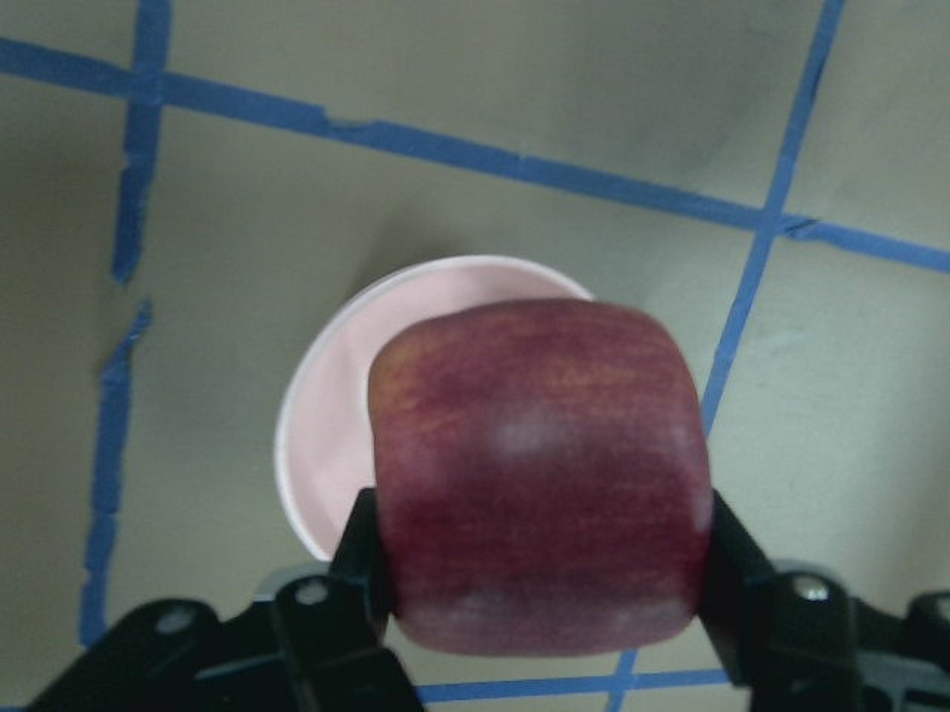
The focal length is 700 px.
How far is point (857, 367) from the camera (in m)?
0.34
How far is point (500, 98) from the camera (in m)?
0.25
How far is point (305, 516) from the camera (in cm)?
21.5
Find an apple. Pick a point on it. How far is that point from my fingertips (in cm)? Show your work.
Where the fingertips would meet: pixel (537, 522), depth ~ 15.9 cm
Apple: pixel (545, 490), depth ~ 12.4 cm
Forward = object depth - fingertip depth = 12.4 - 15.9 = -3.5 cm
Right of the fingertips ~ -0.1 cm
Down from the fingertips ~ -1.4 cm
Distance = sqrt(forward**2 + right**2 + down**2) = sqrt((-3.5)**2 + (-0.1)**2 + (-1.4)**2) = 3.8 cm
